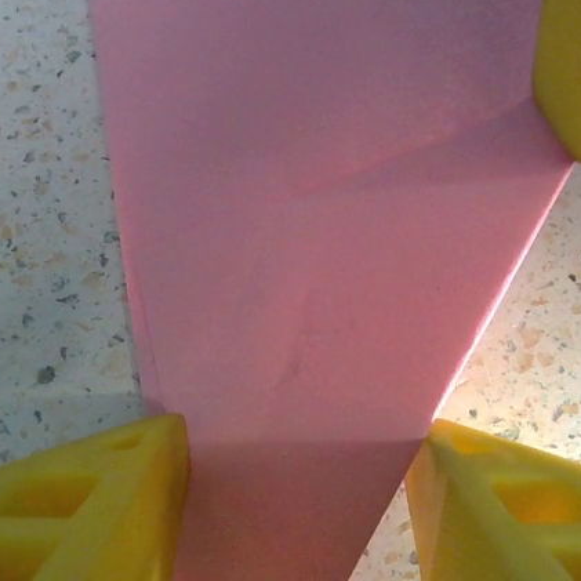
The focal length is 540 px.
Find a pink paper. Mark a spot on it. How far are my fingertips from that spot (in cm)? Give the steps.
Where the fingertips would meet: at (294, 446), depth ~ 9.3 cm
Pink paper: at (315, 195), depth ~ 11.1 cm
Ahead = object depth - fingertip depth = 11.1 - 9.3 = 1.8 cm
Right of the fingertips ~ 0.5 cm
Down from the fingertips ~ -4.5 cm
Straight-line distance = sqrt(ahead**2 + right**2 + down**2) = sqrt(1.8**2 + 0.5**2 + (-4.5)**2) = 4.9 cm
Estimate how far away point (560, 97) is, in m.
0.07
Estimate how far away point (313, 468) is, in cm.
9.6
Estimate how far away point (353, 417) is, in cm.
9.8
